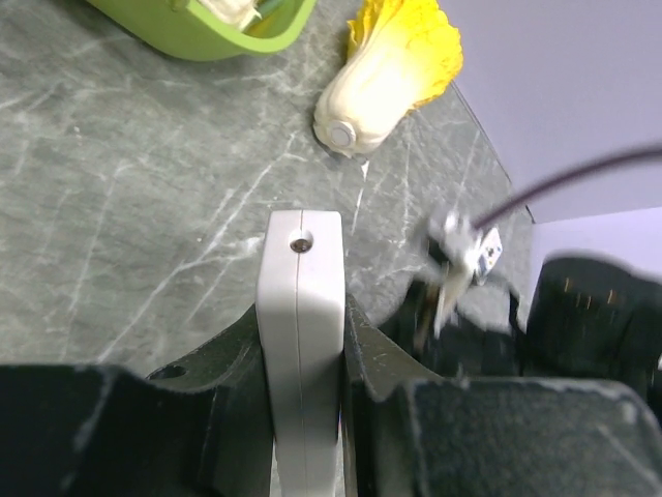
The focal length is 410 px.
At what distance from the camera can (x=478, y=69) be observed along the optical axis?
2.221ft

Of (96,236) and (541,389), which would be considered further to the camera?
(96,236)

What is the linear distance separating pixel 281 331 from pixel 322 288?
1.4 cm

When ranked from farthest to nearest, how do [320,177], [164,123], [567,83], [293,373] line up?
[567,83], [320,177], [164,123], [293,373]

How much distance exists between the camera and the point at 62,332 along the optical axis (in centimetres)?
22.5

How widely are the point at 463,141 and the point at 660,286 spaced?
509 mm

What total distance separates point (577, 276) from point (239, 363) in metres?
0.229

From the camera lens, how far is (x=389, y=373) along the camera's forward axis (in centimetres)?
8.0

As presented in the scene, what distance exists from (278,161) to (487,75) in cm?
49.9

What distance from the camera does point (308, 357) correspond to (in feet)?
0.322

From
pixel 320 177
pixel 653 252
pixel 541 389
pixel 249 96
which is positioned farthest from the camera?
pixel 653 252

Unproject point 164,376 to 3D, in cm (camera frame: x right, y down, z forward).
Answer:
(-3.2, 2.4, 7.8)

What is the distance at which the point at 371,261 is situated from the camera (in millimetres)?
453

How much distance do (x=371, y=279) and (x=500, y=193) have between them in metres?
0.484

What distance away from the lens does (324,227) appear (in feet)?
0.339

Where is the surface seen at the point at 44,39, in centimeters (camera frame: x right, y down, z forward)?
(-16.6, -12.3, 23.3)

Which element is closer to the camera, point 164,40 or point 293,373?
point 293,373

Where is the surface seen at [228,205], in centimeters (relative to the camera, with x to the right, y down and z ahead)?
(-7.9, -3.6, 31.7)

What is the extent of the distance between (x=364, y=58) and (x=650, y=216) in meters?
0.797

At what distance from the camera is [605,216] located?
0.897 m

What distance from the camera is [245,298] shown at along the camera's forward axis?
320 mm

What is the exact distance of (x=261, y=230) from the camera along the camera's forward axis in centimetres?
33.9

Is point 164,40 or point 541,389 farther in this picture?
point 164,40
